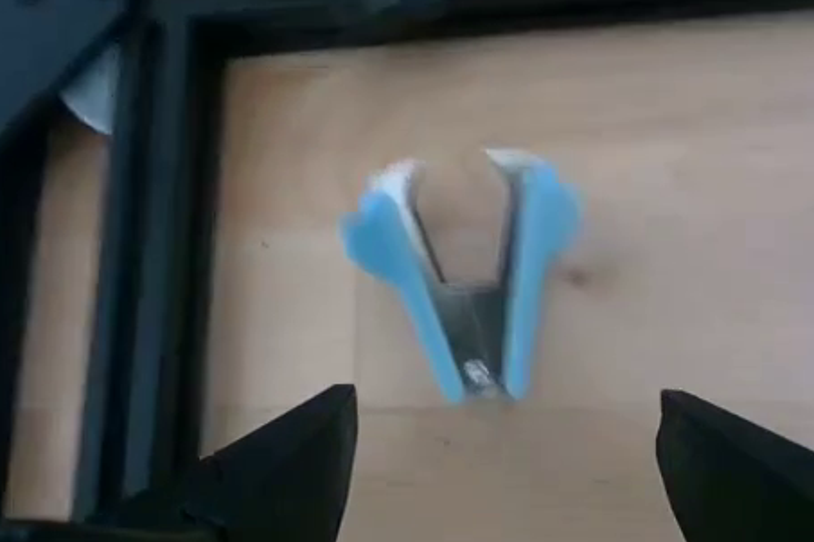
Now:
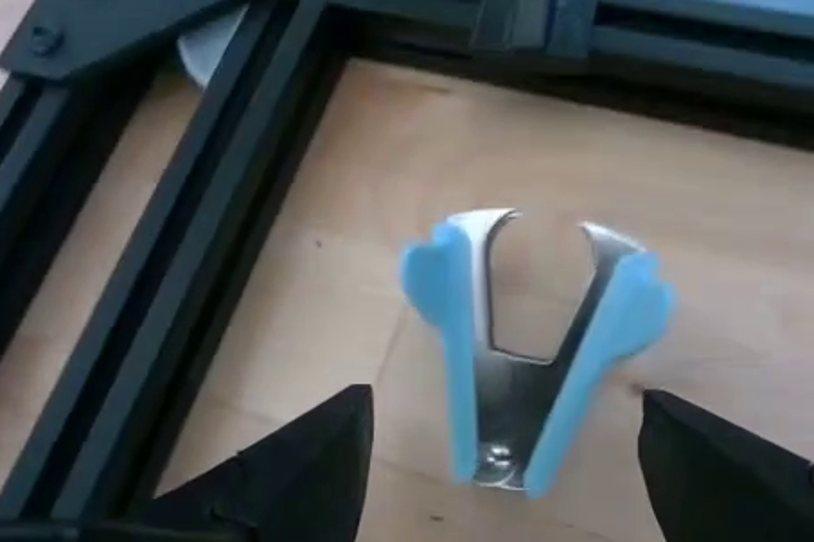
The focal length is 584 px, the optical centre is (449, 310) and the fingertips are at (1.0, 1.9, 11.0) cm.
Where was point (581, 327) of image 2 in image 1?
[510, 242]
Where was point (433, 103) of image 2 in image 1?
[321, 80]
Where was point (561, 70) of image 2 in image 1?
[425, 17]
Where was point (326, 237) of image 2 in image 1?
[268, 236]
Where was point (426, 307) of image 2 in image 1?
[376, 268]
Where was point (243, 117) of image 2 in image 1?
[151, 150]
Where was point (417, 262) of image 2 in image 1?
[356, 234]
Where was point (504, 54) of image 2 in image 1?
[370, 19]
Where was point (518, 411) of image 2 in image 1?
[482, 330]
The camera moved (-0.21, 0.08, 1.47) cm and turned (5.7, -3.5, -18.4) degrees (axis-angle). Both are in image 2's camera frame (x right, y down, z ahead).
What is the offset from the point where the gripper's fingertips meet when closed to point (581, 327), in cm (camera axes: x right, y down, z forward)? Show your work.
Match in image 1: (510, 242)
Lens distortion: small
Without the rotation = (510, 242) rotated by (-5.7, 3.5, 18.4) degrees = (555, 328)
Parallax in x = 555 - 581 = -26 px
Pixels from centre = 555 - 449 = 106 px
Depth = (focal length * move right - pixels from centre * move ahead) / parallax = (584 * (-0.21) - 106 * 1.47) / (-26) = (-122.64 - 155.82) / (-26) = -278.46 / (-26) = 10.7 cm
Right of the camera = (x - centre x) * depth / focal length = (581 - 449) * 10.7 / 584 = 2.4 cm
Down from the camera = (y - centre y) * depth / focal length = (327 - 310) * 10.7 / 584 = 0.3 cm
From the fingertips = (right, down, depth) - fingertips = (2.4, 0.3, 10.7) - (1.0, 1.9, 11.0) = (1.4, -1.6, -0.3) cm
Would the fingertips close on that exact spot? maybe
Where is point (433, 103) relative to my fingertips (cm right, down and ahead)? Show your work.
Match in image 1: (321, 80)
Lens distortion: small
Without the rotation = (321, 80) rotated by (-5.7, 3.5, 18.4) degrees = (428, 124)
Parallax in y = 124 - 103 = 21 px
Pixels from centre = 124 - 310 = -186 px
Depth = (focal length * move down - pixels from centre * move ahead) / parallax = (584 * 0.08 - (-186) * 1.47) / 21 = (46.72 - (-273.42)) / 21 = 320.14 / 21 = 15.2 cm
Right of the camera = (x - centre x) * depth / focal length = (433 - 449) * 15.2 / 584 = -0.4 cm
Down from the camera = (y - centre y) * depth / focal length = (103 - 310) * 15.2 / 584 = -5.4 cm
From the fingertips = (right, down, depth) - fingertips = (-0.4, -5.4, 15.2) - (1.0, 1.9, 11.0) = (-1.4, -7.3, 4.2) cm
Would the fingertips close on that exact spot? no
